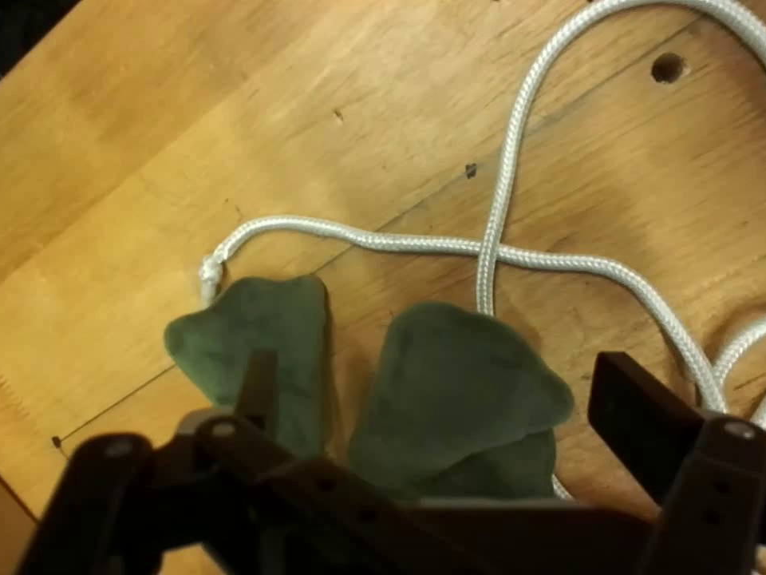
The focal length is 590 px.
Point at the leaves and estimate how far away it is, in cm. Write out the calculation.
Position in the image: (456, 391)
Endpoints: (371, 385), (555, 445)
Span in the image = √((555 - 371)² + (445 - 385)²) = 194 px
Physical span ≈ 6.8 cm
Distance from the camera = focal length × physical span / span in the image = 590 × 6.8 / 194 = 20.7 cm
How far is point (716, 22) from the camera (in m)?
0.19
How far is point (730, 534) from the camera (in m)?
0.08
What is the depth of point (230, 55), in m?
0.23
